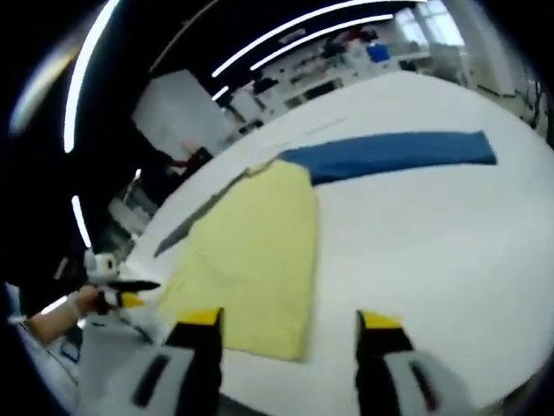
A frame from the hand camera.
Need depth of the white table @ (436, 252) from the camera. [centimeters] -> about 11 centimeters
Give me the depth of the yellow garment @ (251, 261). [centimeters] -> about 23 centimeters
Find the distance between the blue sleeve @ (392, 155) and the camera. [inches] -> about 9 inches
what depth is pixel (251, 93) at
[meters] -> about 2.24 meters
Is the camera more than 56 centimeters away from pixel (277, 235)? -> no
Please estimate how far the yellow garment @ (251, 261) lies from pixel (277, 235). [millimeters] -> about 48 millimeters
